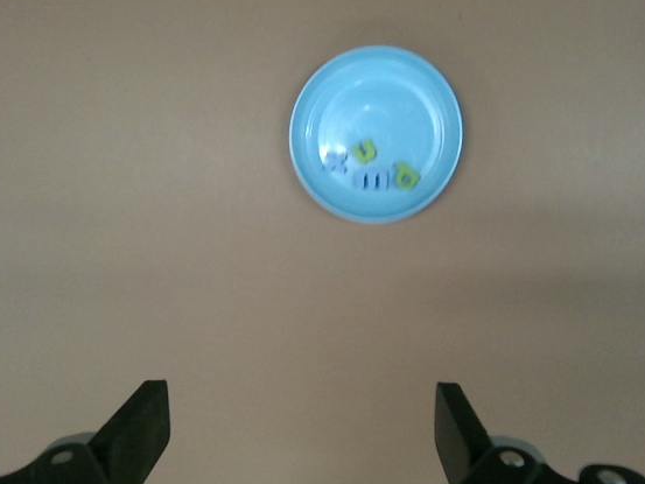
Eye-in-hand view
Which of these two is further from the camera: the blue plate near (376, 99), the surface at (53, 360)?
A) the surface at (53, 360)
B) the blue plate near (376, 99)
A
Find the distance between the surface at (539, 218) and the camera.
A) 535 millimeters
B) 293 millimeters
A
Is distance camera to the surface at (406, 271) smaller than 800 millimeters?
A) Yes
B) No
A
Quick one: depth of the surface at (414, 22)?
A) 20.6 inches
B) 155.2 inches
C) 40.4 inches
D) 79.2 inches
A
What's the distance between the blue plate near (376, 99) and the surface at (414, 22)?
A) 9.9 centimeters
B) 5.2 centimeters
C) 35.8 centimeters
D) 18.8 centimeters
A
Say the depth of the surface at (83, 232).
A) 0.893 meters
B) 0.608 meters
B
